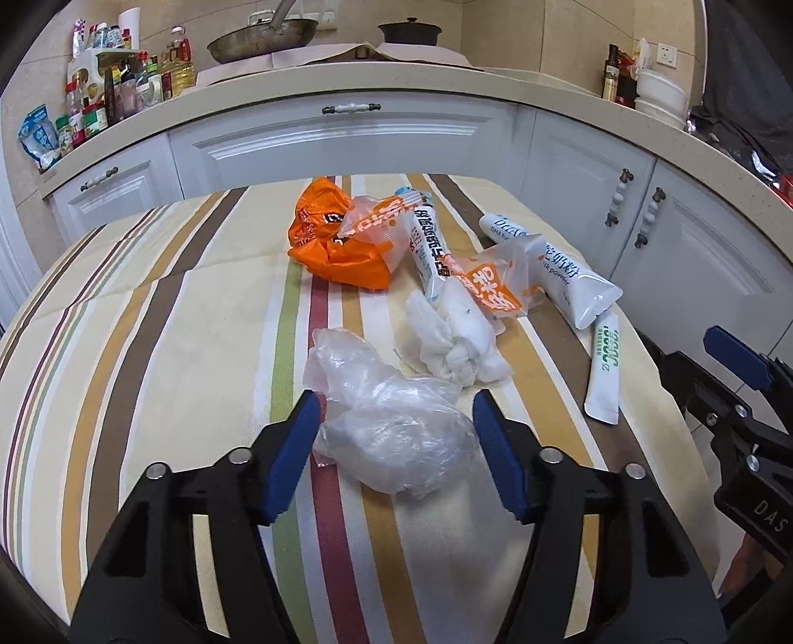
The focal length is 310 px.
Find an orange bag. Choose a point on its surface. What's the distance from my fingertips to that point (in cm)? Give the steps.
Where the fingertips would meet: at (397, 399), depth ~ 13.1 cm
Orange bag: at (359, 253), depth ~ 18.2 cm
Forward = object depth - fingertip depth = 18.2 - 13.1 = 5.1 cm
Right of the fingertips ~ -2.3 cm
Down from the fingertips ~ -7.5 cm
Distance = sqrt(forward**2 + right**2 + down**2) = sqrt(5.1**2 + (-2.3)**2 + (-7.5)**2) = 9.4 cm
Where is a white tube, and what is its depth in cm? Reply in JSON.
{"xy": [601, 403], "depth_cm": 13.9}
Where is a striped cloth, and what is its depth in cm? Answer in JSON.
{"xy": [163, 341], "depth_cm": 16.6}
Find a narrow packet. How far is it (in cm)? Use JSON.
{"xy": [576, 289], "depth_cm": 17.9}
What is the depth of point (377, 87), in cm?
47.9
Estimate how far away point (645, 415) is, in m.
0.134
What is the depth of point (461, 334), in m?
0.131
